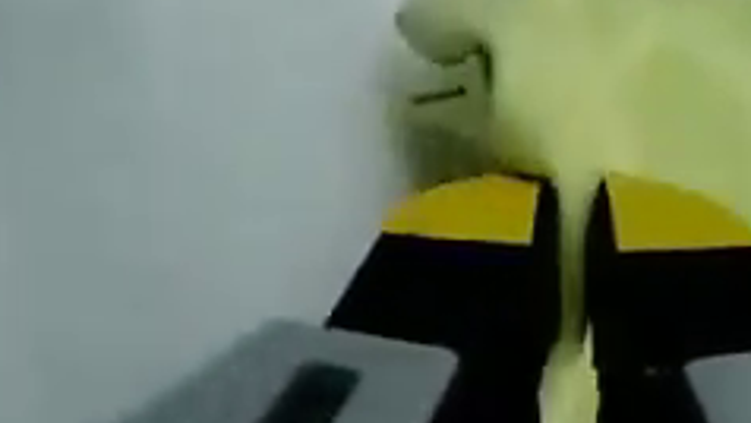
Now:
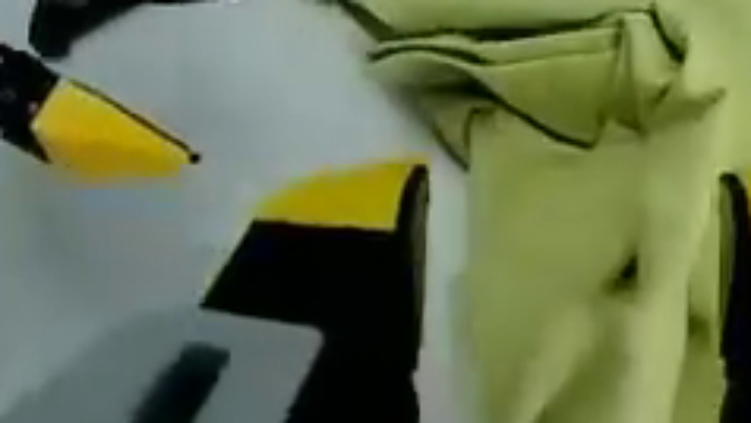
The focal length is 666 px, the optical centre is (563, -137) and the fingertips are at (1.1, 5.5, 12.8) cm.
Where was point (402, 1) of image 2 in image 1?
[533, 22]
